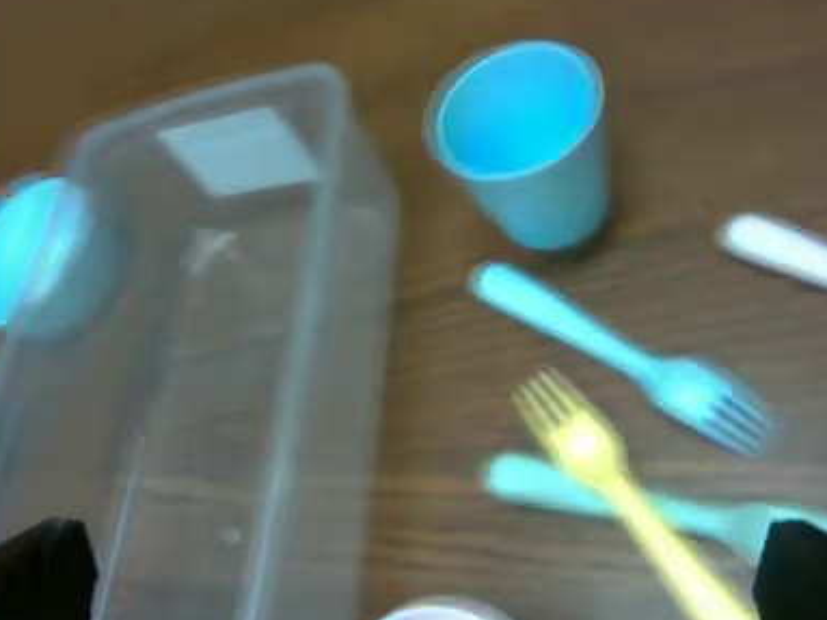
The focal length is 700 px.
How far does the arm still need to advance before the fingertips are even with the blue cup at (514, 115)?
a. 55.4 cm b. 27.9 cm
b.
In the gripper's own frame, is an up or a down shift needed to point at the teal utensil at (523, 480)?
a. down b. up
a.
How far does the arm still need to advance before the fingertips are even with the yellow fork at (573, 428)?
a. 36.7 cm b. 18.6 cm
b.
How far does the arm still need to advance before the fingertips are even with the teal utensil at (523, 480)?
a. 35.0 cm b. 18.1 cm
b.
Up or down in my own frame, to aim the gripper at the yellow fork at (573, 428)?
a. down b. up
a.
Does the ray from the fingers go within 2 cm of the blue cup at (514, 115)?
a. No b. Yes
a.
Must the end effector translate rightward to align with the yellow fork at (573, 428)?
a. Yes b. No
a.
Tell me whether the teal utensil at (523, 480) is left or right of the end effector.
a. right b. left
a.
